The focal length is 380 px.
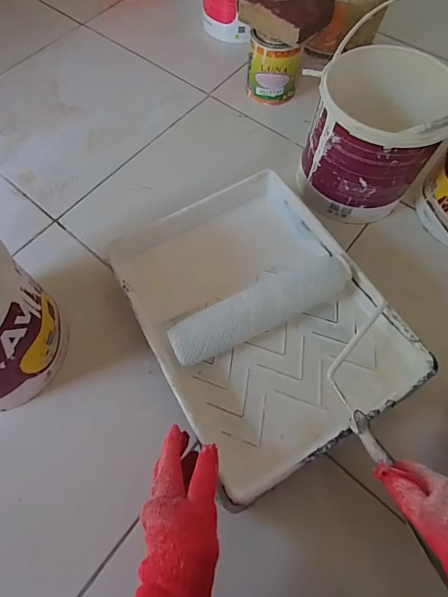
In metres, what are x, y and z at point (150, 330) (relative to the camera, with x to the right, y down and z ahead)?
(-0.094, 0.037, 0.482)

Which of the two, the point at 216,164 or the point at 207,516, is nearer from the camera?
the point at 207,516

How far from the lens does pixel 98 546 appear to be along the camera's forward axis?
527mm

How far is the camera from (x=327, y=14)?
1.881 feet

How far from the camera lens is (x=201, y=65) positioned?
0.784 meters

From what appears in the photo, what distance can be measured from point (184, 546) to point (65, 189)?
0.549 meters

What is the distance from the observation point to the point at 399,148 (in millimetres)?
461

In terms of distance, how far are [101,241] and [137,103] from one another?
0.321m

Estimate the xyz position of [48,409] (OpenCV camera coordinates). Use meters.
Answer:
(-0.244, 0.150, 0.534)

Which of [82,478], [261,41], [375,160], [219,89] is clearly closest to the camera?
[375,160]

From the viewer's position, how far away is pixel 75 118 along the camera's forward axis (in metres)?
0.689

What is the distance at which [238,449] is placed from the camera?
45.7 cm

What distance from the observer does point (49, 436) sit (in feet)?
1.761

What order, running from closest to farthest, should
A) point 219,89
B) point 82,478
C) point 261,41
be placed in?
point 82,478 < point 261,41 < point 219,89

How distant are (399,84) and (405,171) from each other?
0.142 m

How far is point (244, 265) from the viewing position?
562 mm

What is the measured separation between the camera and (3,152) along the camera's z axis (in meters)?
0.661

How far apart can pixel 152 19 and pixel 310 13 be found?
475 millimetres

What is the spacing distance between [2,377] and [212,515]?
0.264m

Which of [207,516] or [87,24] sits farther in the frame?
[87,24]

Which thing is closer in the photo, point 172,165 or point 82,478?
point 82,478

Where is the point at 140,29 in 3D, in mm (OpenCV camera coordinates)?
(-201, -653, 822)

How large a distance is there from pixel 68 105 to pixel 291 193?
0.503 metres
